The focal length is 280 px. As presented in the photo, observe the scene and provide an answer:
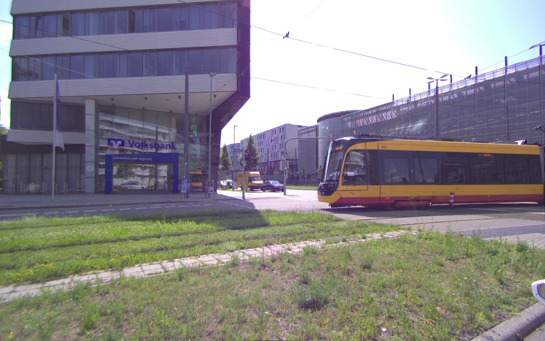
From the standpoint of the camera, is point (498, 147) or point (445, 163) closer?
point (445, 163)

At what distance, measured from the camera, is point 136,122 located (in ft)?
95.1

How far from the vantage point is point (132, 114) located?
28808 millimetres

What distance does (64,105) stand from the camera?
86.6 ft

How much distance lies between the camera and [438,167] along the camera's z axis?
45.8ft

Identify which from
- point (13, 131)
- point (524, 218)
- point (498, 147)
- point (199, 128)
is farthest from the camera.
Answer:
point (199, 128)

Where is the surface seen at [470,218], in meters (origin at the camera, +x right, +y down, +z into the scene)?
(6.75, 1.52, 9.64)

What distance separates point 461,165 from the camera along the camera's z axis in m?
17.4

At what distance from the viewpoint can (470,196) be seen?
14.4 m

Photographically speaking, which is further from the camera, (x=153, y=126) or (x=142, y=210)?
(x=153, y=126)

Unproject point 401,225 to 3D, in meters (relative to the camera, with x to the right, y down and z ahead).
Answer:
(3.65, 1.46, 8.03)

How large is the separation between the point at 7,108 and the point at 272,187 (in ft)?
88.9

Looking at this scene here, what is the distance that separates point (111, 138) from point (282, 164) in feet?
55.6

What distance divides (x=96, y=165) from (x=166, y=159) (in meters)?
6.56

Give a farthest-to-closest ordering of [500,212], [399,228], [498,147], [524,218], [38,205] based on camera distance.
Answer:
[498,147]
[38,205]
[500,212]
[524,218]
[399,228]

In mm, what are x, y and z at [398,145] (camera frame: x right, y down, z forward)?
(5945, -1239, 13431)

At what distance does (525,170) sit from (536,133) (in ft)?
162

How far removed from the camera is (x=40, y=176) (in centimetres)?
2756

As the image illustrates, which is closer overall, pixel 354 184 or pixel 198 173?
pixel 354 184

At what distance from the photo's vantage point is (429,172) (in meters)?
14.5

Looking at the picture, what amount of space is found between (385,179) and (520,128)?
2288 inches

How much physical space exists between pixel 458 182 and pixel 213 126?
22.4 meters

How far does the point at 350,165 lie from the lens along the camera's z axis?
15498 millimetres
